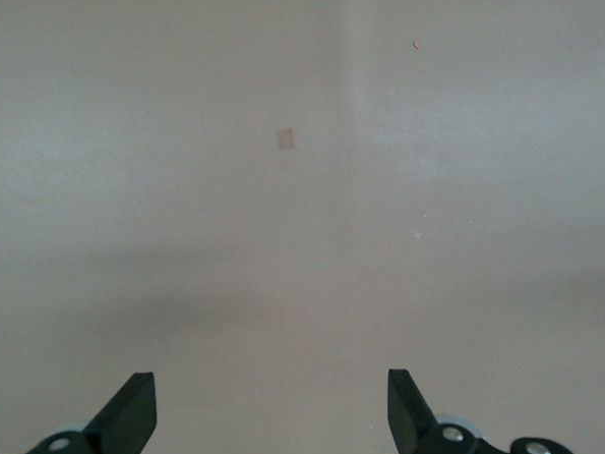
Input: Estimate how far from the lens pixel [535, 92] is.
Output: roughly 576 mm
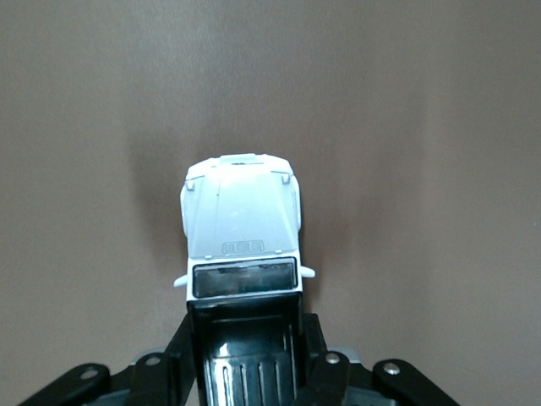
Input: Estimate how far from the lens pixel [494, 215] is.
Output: roughly 169 mm
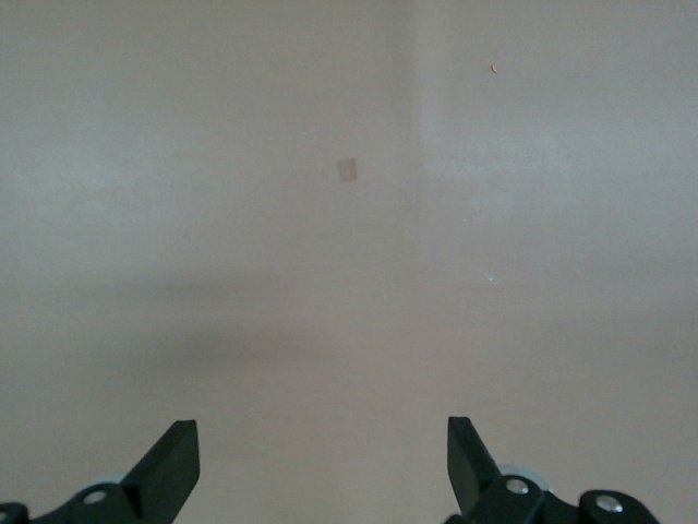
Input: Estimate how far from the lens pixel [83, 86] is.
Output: roughly 548 mm
